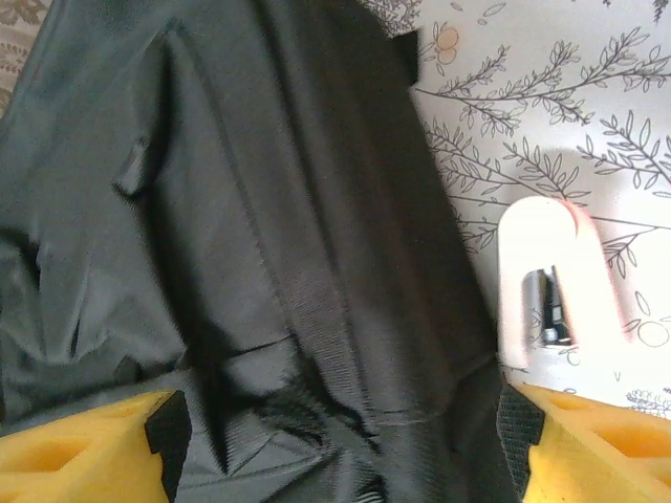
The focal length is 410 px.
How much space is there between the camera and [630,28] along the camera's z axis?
0.149m

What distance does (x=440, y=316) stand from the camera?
15.9 cm

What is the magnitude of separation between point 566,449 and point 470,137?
0.146m

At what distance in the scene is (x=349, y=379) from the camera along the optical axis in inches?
5.75

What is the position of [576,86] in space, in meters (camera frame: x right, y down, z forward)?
(0.094, -0.065, 0.160)

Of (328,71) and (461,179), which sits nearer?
(328,71)

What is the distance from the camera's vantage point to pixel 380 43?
0.191m

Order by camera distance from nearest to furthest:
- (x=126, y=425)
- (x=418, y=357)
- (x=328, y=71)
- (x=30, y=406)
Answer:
(x=126, y=425) → (x=418, y=357) → (x=328, y=71) → (x=30, y=406)

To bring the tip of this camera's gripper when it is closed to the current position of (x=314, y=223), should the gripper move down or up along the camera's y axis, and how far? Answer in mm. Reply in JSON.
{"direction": "up", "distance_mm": 46}

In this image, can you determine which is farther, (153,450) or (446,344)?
(446,344)

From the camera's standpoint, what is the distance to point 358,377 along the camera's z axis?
0.143 meters

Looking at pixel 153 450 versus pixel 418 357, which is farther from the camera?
pixel 418 357

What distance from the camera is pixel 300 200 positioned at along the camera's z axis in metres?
0.152

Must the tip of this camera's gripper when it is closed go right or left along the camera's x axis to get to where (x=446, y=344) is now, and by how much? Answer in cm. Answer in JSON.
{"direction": "right", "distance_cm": 4.0}

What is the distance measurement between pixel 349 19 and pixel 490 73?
0.067 m

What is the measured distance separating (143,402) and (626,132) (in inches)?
7.03

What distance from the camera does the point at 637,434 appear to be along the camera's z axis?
0.070 m

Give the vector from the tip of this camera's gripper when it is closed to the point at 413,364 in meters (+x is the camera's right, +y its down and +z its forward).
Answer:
(0.024, 0.002, 0.042)

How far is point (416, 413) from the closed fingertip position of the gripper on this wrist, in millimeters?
50

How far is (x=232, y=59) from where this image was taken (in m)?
0.172

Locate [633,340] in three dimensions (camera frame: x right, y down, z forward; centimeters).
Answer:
(11.1, 3.3, 15.1)

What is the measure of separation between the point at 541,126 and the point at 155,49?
0.183m

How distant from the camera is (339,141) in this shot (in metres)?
0.151

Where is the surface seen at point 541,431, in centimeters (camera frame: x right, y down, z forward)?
(3.8, 3.4, 7.6)

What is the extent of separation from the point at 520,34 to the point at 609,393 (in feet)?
0.492

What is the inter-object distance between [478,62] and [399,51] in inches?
1.63

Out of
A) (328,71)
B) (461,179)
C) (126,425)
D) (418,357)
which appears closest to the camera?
(126,425)
